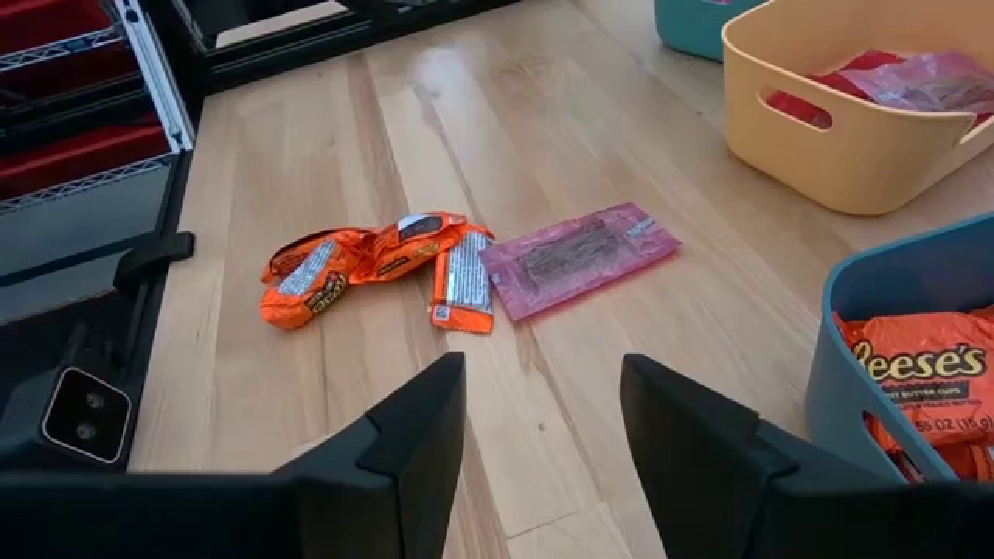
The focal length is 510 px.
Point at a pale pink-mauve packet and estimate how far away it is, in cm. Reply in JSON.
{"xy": [578, 258], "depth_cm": 31.2}
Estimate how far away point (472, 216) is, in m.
0.36
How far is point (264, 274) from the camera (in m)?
0.34
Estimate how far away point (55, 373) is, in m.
0.26
